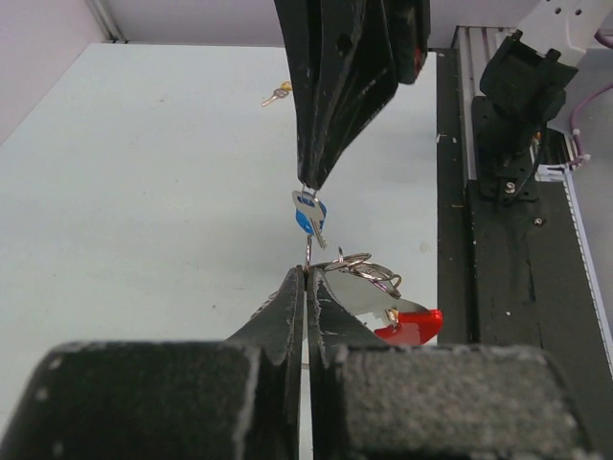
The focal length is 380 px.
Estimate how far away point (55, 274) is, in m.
0.470
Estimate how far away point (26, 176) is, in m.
0.570
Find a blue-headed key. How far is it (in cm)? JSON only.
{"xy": [311, 211], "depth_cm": 23.2}
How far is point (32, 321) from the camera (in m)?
0.436
